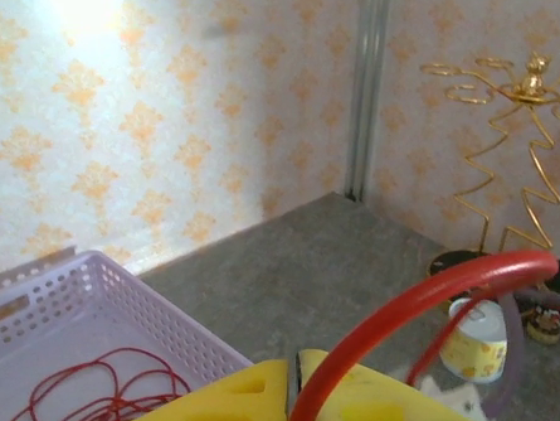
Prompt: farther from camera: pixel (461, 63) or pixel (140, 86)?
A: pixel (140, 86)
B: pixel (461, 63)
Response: B

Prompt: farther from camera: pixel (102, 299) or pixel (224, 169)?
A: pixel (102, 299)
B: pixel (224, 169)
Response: B

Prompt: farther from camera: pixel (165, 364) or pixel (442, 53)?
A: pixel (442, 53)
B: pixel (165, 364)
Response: A

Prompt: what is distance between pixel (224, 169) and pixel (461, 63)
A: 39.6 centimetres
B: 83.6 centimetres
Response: A

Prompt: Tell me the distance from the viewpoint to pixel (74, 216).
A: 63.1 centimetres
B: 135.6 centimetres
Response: A

